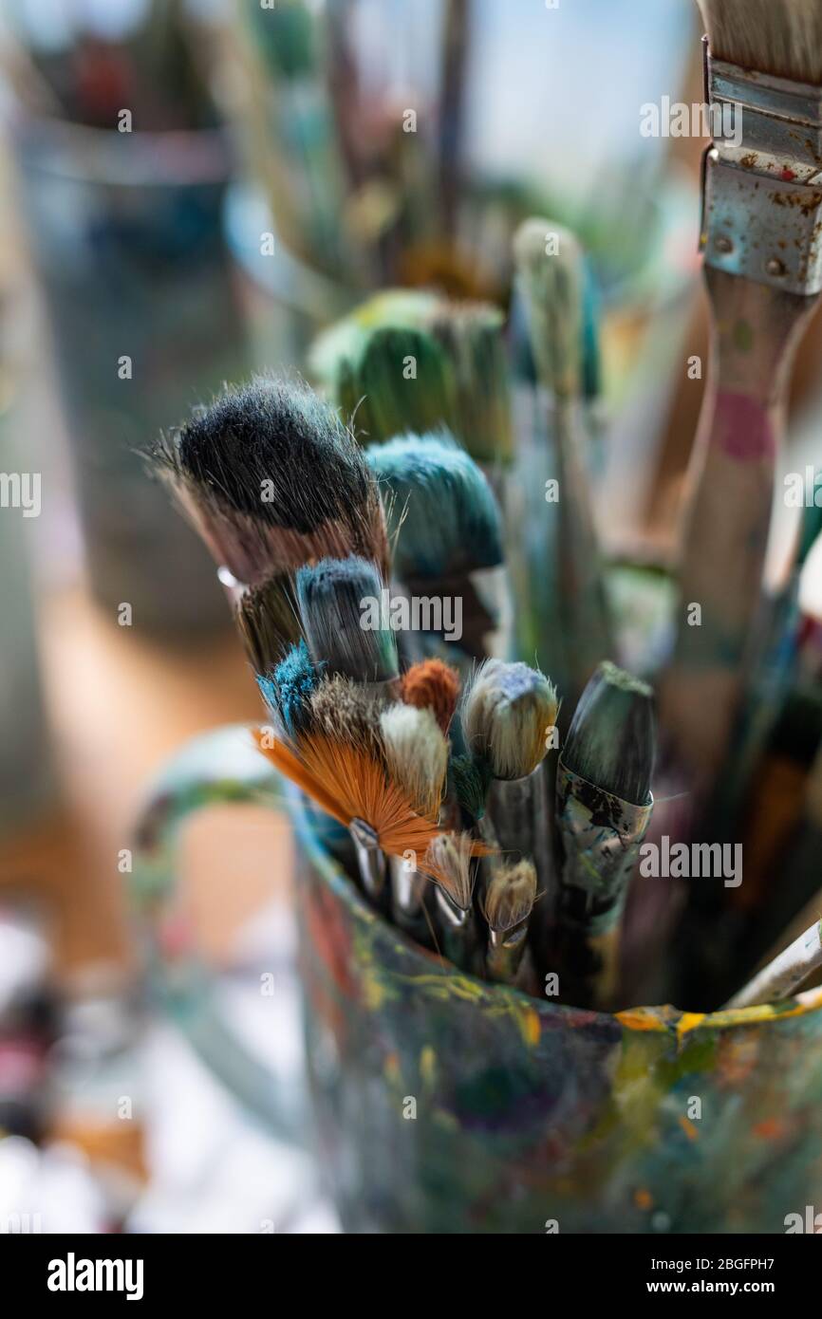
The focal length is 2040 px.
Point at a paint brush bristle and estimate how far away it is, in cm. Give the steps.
Pixel: (274, 482)
Edge pixels: (177, 432), (385, 545)
Size in pixels = √((385 − 177)² + (545 − 432)²) = 237 px
Physical size ≈ 3.4 cm
Depth = focal length × physical size ÷ size in pixels = 2040 × 3.4 ÷ 237 = 29.3 cm
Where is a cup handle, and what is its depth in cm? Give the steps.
Pixel: (168, 922)
Edge pixels: (183, 748), (283, 1140)
Size in pixels = √((283 − 183)² + (1140 − 748)²) = 405 px
Physical size ≈ 8.1 cm
Depth = focal length × physical size ÷ size in pixels = 2040 × 8.1 ÷ 405 = 40.8 cm
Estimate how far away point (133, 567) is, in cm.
57.9
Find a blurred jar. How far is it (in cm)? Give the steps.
Pixel: (132, 339)
Edge pixels: (117, 134), (156, 632)
Size in pixels = √((156 − 117)² + (632 − 134)²) = 500 px
Physical size ≈ 13.0 cm
Depth = focal length × physical size ÷ size in pixels = 2040 × 13.0 ÷ 500 = 53.0 cm
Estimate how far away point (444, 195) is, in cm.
48.3
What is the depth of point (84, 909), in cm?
52.5
